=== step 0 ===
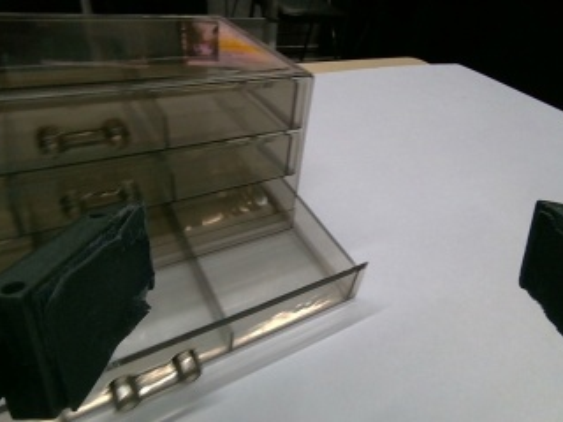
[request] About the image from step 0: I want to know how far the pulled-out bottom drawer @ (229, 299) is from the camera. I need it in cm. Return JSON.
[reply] {"answer_cm": 22}
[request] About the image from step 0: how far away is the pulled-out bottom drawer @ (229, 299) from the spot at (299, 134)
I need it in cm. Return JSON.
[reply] {"answer_cm": 11}
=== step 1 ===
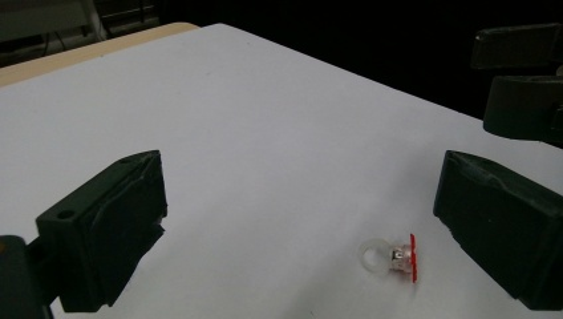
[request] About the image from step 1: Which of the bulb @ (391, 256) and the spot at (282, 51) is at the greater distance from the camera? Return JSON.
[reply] {"answer": "spot at (282, 51)"}
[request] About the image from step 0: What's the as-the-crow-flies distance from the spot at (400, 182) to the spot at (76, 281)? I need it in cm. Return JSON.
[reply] {"answer_cm": 30}
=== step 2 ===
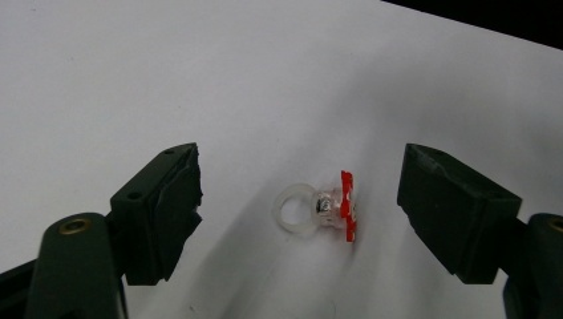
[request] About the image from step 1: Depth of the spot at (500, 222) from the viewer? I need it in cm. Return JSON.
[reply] {"answer_cm": 7}
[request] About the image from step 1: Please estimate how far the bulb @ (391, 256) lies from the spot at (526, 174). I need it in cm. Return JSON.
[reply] {"answer_cm": 18}
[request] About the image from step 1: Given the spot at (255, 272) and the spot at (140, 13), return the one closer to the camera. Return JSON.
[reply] {"answer": "spot at (255, 272)"}
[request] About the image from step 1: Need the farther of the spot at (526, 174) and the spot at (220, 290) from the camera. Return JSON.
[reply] {"answer": "spot at (526, 174)"}
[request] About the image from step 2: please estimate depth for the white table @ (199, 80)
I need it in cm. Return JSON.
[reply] {"answer_cm": 18}
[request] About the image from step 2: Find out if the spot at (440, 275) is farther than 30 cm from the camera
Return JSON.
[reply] {"answer": false}
